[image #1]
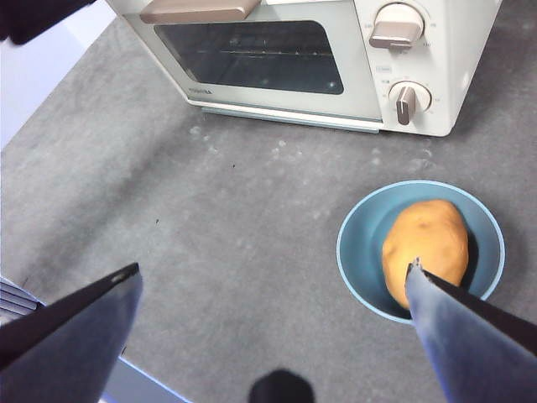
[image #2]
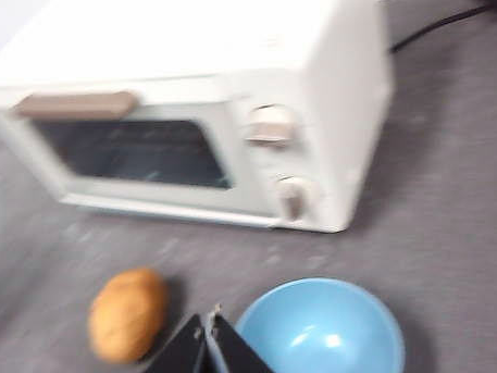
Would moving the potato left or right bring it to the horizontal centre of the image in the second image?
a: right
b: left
a
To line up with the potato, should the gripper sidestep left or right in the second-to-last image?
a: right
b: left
a
